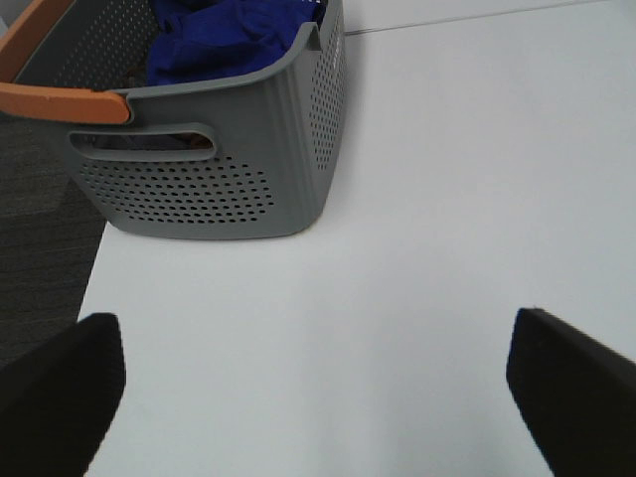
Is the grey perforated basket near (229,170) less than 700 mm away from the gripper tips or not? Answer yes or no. Yes
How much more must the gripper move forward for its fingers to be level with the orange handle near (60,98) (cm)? 25.8 cm
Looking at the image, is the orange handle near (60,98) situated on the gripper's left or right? Left
